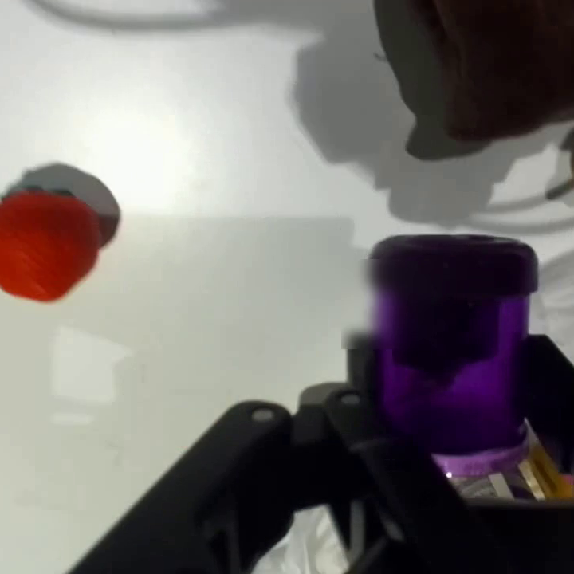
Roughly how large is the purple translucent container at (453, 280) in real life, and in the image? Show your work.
Real size ≈ 5.5 cm
Edge pixels: (454, 235), (454, 460)
Size in the image = 460 - 235 = 225 px
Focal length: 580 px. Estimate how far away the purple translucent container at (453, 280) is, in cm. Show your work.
Distance from the camera = focal length × real size / size in the image = 580 × 5.5 / 225 = 14.2 cm
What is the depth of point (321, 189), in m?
0.271
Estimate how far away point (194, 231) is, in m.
0.271
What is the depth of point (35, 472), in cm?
32.0
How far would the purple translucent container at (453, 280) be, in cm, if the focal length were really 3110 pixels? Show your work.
Distance from the camera = focal length × real size / size in the image = 3110 × 5.5 / 225 = 76.0 cm
